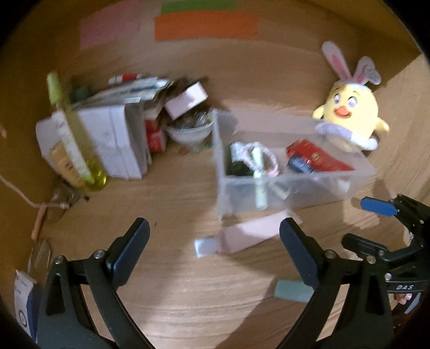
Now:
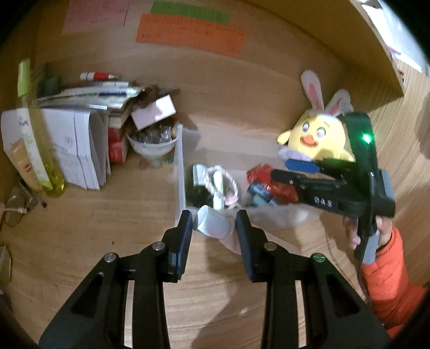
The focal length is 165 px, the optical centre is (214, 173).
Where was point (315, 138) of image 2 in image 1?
[348, 108]
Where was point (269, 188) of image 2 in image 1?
[309, 161]
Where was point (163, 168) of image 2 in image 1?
[203, 152]
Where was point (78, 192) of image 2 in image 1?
[120, 182]
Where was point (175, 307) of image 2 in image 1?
[215, 285]
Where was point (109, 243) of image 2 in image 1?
[152, 226]
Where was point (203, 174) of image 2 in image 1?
[240, 151]
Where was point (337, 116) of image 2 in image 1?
[365, 83]
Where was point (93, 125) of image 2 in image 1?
[128, 117]
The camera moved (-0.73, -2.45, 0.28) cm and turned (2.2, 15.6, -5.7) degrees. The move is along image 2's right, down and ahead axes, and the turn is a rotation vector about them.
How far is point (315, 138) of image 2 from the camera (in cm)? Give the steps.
Same point in image 1: (348, 108)
Lens distortion: too large to triangulate
Depth by eye ≈ 32.5 cm
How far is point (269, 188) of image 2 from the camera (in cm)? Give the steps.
Same point in image 1: (309, 161)
Lens distortion: too large to triangulate
Depth by eye ≈ 28.2 cm
